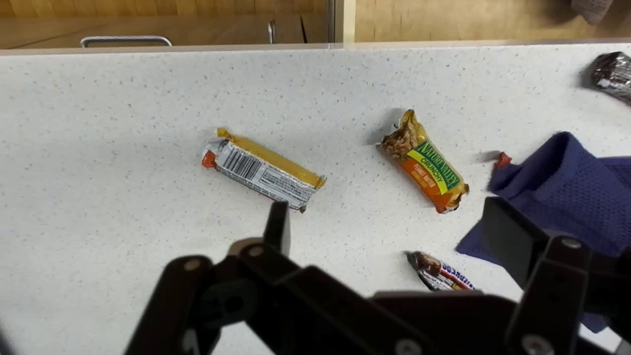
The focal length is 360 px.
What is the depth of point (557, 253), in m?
0.104
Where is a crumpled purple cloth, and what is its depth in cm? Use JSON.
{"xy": [567, 192], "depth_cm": 37.0}
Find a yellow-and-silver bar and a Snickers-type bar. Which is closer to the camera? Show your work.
Yellow-and-silver bar: at (266, 170), depth ≈ 35.4 cm
Snickers-type bar: at (439, 273), depth ≈ 43.4 cm
Comparison: 35.4 < 43.4
Answer: yellow-and-silver bar
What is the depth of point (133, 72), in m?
0.328
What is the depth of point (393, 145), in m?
0.356
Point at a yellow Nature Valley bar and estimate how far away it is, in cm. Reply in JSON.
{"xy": [426, 165], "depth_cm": 36.1}
